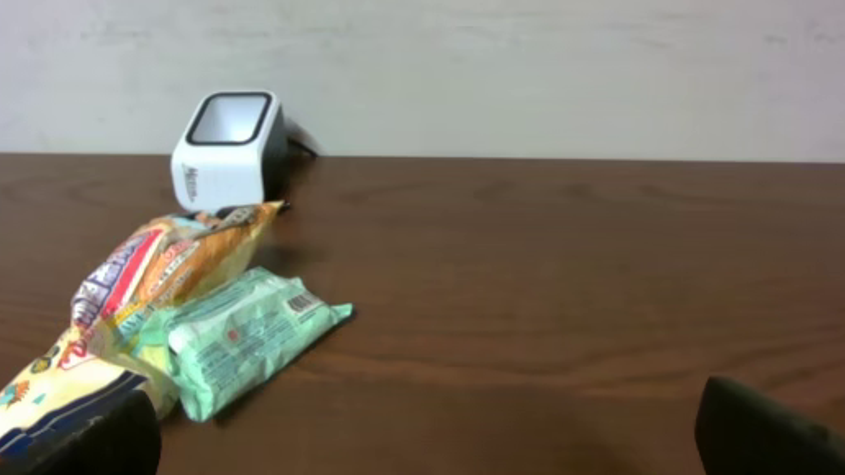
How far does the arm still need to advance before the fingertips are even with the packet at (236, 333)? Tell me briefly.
About 18.9 centimeters along the axis.

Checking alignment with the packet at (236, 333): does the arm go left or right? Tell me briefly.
Going by the photo, left.

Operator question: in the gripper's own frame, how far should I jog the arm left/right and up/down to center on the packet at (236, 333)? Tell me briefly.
You'd move 10.7 centimeters left and 10.8 centimeters down.

